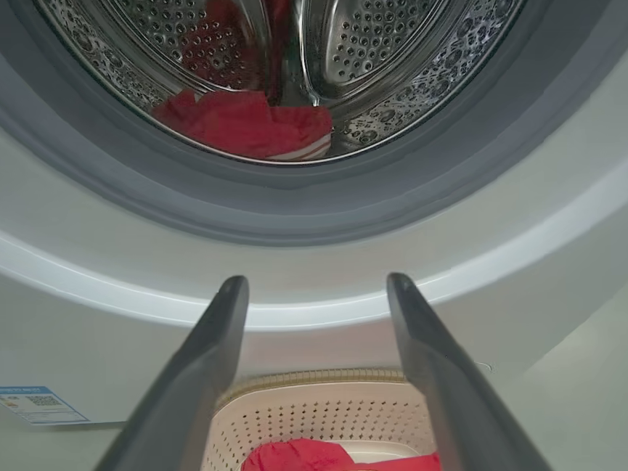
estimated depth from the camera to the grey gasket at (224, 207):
25 cm
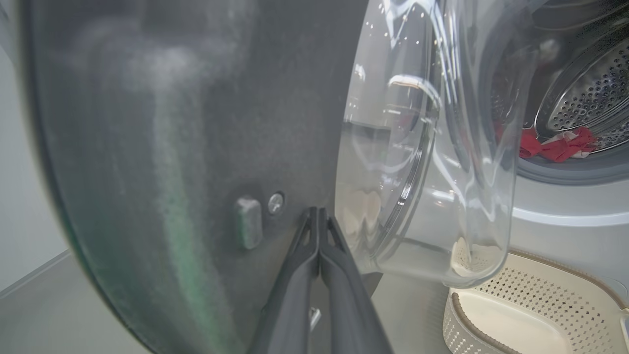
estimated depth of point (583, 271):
44 cm
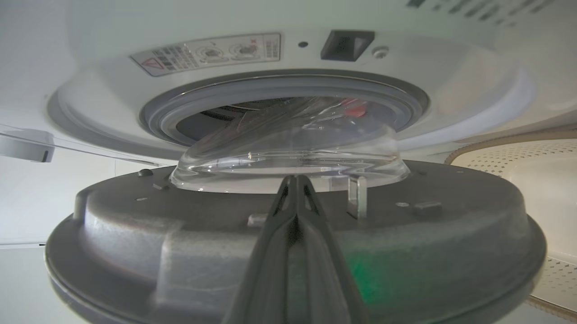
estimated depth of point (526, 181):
35 cm
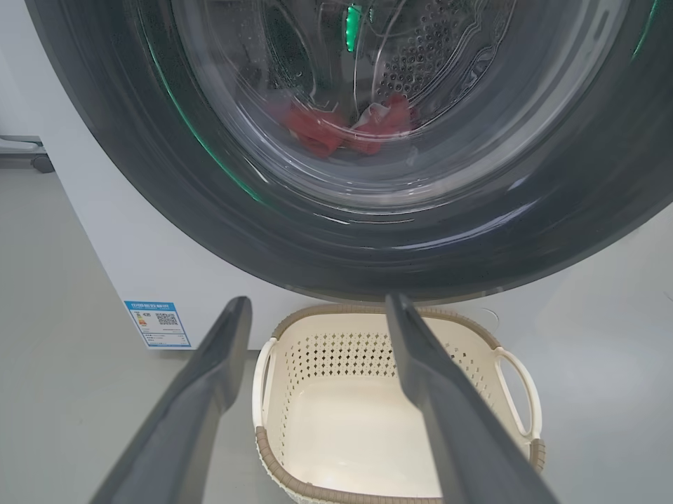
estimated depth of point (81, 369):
41 cm
